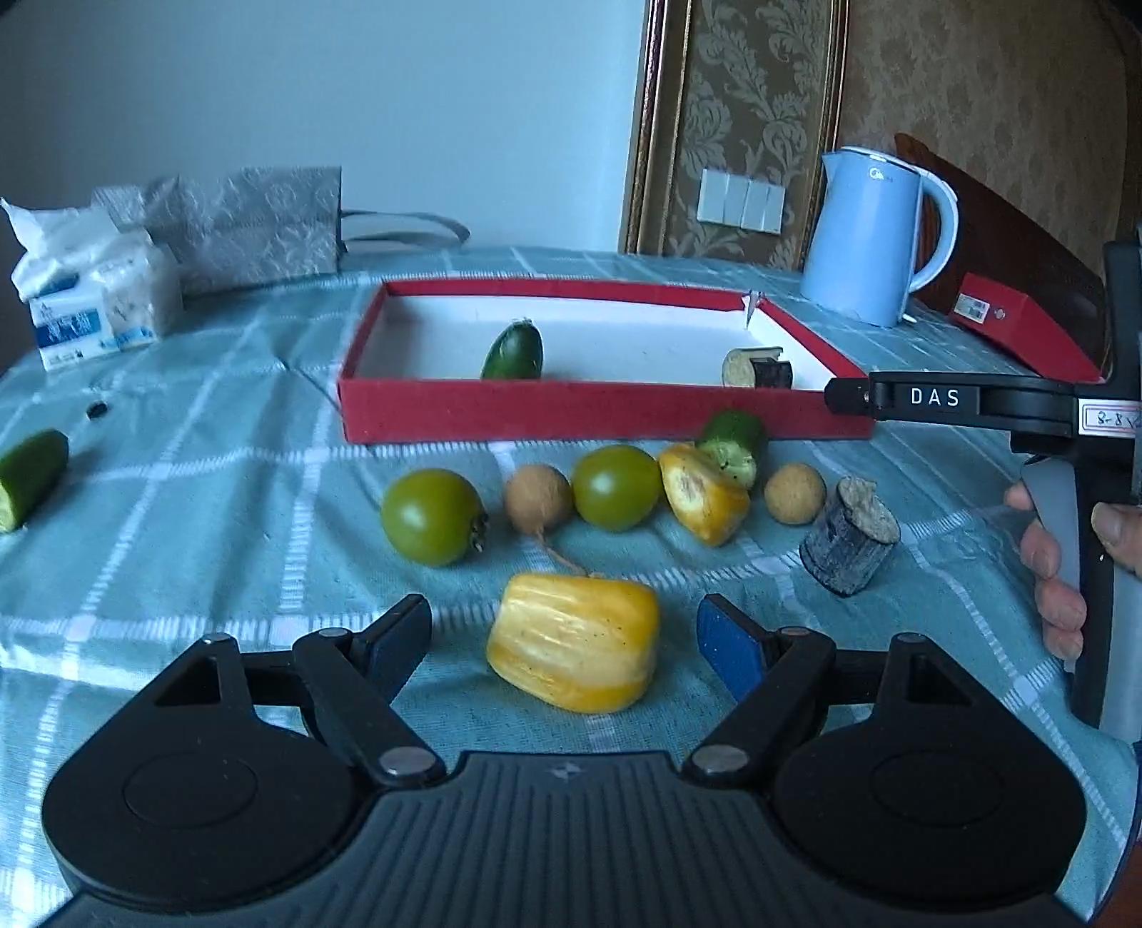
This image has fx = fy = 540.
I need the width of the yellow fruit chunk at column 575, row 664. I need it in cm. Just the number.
4.6
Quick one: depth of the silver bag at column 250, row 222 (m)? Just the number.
0.425
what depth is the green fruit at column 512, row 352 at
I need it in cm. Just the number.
27.5
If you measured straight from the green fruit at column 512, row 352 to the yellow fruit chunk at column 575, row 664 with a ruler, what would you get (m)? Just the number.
0.183
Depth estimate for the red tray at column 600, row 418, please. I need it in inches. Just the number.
10.2
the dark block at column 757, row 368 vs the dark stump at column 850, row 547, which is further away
dark block
